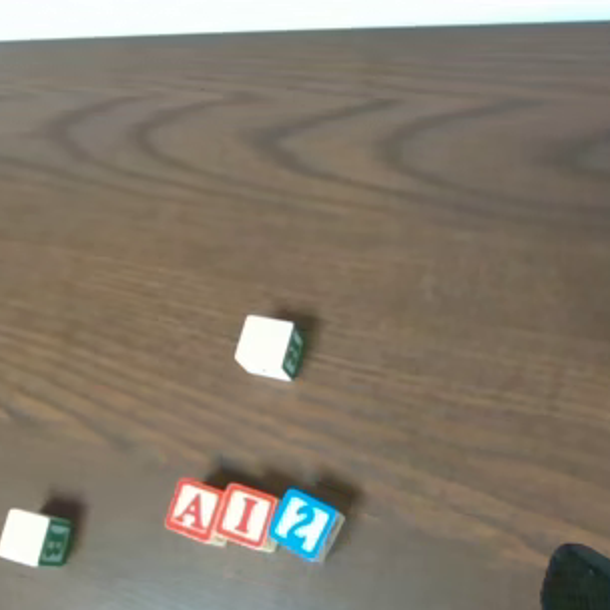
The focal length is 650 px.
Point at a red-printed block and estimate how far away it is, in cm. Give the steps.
Pixel: (197, 500)
Endpoints: (191, 536), (210, 487)
Size in pixels = sqrt((210 - 191)^2 + (536 - 487)^2) = 53 px
True size: about 2.9 cm
Depth = focal length * true size / size in pixels = 650 * 2.9 / 53 = 35.6 cm
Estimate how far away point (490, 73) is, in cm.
43.6
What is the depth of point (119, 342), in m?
0.467
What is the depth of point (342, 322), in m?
0.415
